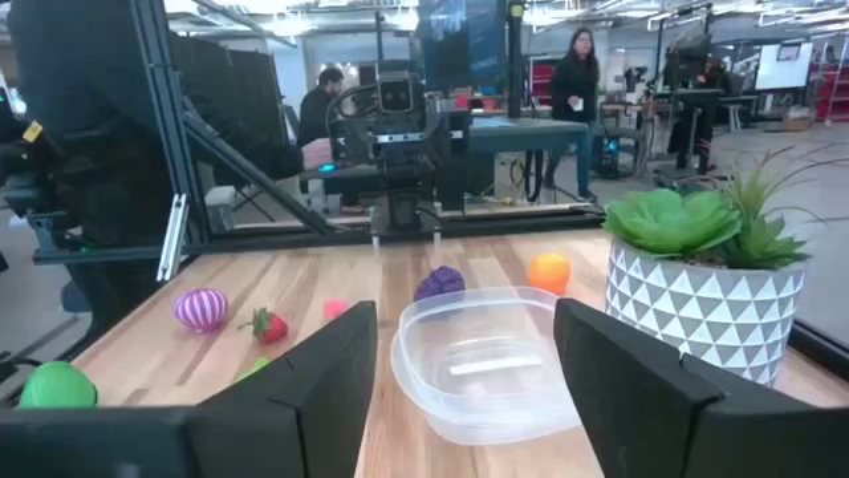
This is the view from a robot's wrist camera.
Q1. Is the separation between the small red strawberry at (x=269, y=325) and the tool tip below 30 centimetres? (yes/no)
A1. no

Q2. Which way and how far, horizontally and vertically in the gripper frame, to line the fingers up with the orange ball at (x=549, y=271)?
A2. right 14.2 centimetres, then down 16.5 centimetres

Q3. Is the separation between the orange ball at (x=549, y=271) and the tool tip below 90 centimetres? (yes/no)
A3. yes

